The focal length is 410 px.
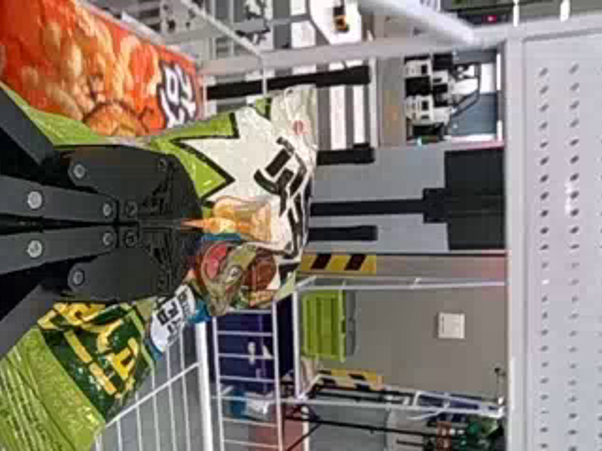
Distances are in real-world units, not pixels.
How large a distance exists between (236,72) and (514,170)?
307 mm

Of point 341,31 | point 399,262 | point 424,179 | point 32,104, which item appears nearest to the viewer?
point 32,104

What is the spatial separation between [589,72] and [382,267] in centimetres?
180.0

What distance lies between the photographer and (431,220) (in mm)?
1244

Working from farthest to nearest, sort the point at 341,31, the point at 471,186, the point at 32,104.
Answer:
the point at 341,31, the point at 471,186, the point at 32,104

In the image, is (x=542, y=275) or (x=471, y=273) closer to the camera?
(x=542, y=275)

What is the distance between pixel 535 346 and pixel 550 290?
0.183 ft

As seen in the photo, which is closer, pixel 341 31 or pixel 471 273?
pixel 341 31

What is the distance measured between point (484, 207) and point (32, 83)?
1174 millimetres

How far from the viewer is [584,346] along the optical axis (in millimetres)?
349

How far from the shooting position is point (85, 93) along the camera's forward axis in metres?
0.275

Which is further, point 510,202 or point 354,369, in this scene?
point 354,369

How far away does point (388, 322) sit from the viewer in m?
2.056

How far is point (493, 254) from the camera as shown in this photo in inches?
74.49

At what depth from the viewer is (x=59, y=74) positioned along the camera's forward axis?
263 millimetres

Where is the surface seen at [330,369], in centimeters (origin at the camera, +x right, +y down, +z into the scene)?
(15.9, 76.6, 216.3)

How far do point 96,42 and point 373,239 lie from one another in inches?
55.07

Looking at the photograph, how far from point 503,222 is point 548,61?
0.980 meters

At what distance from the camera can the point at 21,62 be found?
0.252 m

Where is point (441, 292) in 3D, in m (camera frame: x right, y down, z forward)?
(0.693, 0.329, 1.955)

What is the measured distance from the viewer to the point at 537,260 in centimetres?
35.9

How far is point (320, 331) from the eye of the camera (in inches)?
73.26

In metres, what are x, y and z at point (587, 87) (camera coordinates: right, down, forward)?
(0.253, -0.123, 0.335)
